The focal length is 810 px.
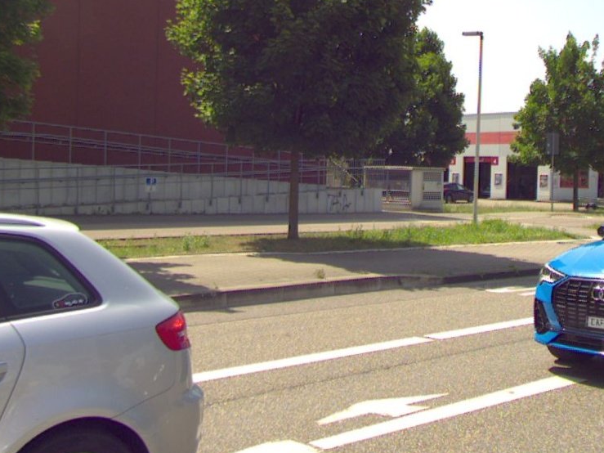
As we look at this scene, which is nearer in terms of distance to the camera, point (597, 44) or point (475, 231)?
point (475, 231)

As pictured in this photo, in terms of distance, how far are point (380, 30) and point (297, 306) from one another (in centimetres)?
763

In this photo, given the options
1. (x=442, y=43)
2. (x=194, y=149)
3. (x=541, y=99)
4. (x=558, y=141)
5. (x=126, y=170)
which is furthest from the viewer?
(x=442, y=43)

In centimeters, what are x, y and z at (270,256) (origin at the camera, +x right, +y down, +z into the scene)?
(-57, 51, 1471)

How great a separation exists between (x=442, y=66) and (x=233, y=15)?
26946 mm

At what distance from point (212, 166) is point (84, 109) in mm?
4734

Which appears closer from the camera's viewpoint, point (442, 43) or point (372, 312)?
point (372, 312)

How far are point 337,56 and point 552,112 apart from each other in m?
24.1

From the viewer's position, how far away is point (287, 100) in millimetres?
16522

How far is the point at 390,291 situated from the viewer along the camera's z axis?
1237cm

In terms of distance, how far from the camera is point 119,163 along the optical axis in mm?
27717

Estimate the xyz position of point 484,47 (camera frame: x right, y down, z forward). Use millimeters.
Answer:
(5291, -4977, 23368)

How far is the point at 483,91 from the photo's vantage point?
23.4 metres

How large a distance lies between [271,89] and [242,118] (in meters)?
0.86

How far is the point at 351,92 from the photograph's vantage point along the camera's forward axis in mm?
16308

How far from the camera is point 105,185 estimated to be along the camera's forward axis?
25588 mm

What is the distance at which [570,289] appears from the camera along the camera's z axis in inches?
261

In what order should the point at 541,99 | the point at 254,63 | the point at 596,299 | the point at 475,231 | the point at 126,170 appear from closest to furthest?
1. the point at 596,299
2. the point at 254,63
3. the point at 475,231
4. the point at 126,170
5. the point at 541,99

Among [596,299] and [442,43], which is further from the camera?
[442,43]

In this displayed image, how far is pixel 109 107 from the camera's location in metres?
27.3

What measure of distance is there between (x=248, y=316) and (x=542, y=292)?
3938 millimetres

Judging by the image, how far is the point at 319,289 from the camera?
39.1ft

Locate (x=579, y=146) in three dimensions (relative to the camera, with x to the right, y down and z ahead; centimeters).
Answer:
(1353, -375, 3966)
